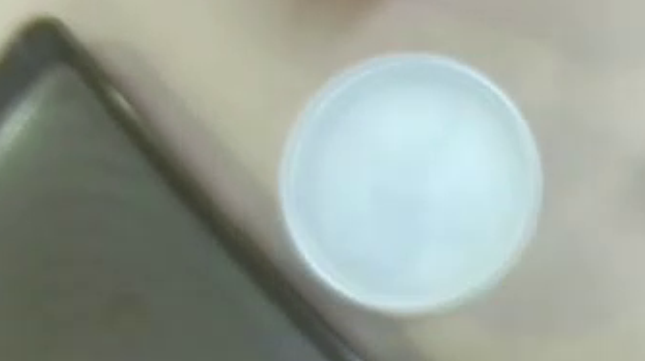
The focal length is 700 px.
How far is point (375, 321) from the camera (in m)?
0.342
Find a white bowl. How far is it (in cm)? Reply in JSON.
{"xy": [412, 182], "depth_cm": 34.7}
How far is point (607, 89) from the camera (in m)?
0.342
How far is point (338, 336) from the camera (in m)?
0.318
